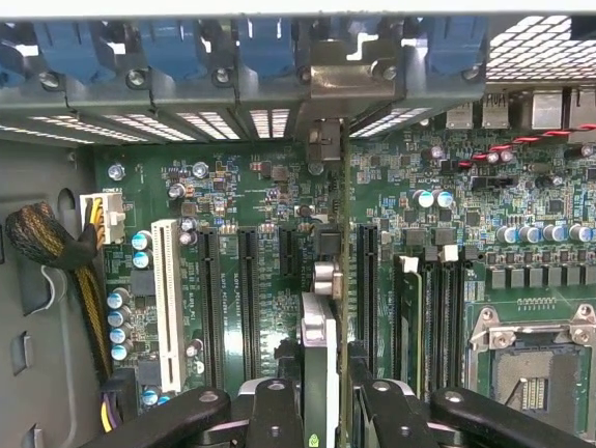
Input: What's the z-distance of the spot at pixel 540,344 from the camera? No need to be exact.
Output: Somewhere near 0.23 m.
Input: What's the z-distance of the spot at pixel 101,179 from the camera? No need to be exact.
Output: Somewhere near 0.21 m.
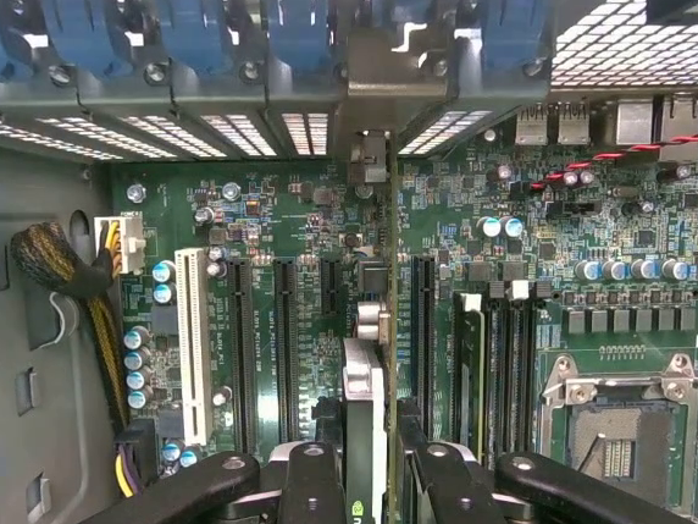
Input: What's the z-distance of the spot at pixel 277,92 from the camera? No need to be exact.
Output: Somewhere near 0.11 m.
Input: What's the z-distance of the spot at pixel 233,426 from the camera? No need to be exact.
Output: Somewhere near 0.22 m.
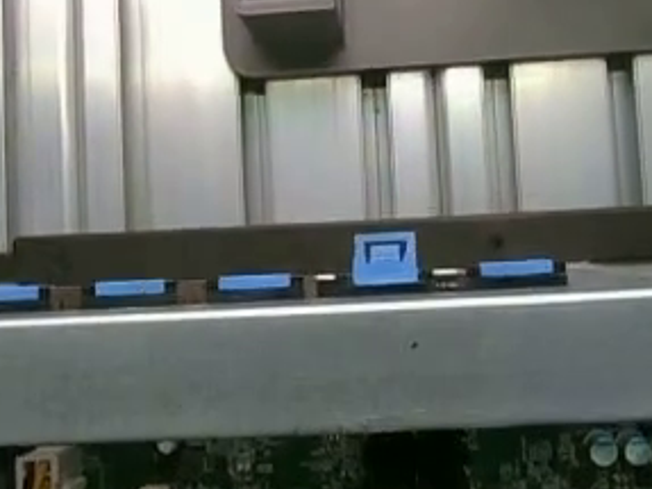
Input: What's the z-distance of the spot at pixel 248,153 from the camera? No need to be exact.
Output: Somewhere near 0.30 m.
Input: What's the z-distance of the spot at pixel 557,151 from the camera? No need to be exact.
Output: Somewhere near 0.29 m.
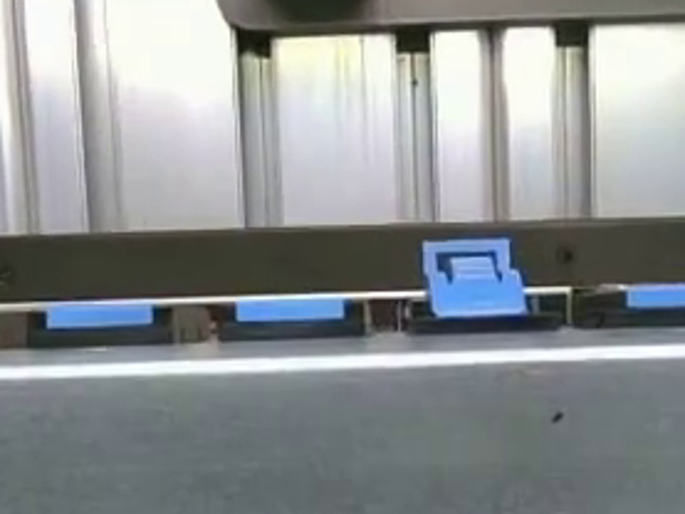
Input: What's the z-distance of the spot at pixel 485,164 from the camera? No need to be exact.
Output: Somewhere near 0.25 m.
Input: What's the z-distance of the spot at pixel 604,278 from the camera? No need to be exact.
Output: Somewhere near 0.23 m.
